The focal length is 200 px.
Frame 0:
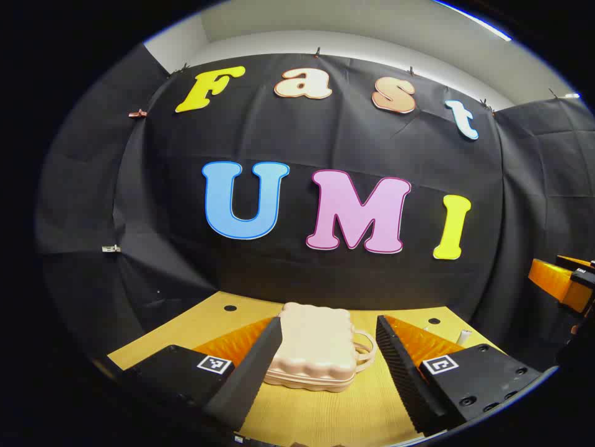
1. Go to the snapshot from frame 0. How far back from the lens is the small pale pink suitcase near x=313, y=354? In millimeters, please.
318 millimetres
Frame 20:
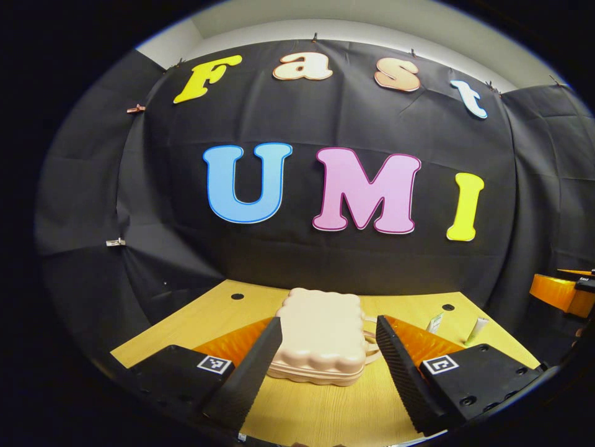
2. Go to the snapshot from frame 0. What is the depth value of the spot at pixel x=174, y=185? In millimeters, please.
686 millimetres
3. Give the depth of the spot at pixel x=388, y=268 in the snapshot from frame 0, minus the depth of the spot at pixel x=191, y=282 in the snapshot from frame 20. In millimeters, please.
-141 millimetres
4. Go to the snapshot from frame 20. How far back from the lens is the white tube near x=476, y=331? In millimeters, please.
289 millimetres
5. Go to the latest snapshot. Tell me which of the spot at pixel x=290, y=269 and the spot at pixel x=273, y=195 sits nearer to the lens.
the spot at pixel x=273, y=195
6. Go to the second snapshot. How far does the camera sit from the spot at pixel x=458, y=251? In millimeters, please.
573 millimetres
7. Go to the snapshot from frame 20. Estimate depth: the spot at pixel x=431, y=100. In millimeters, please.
479 millimetres
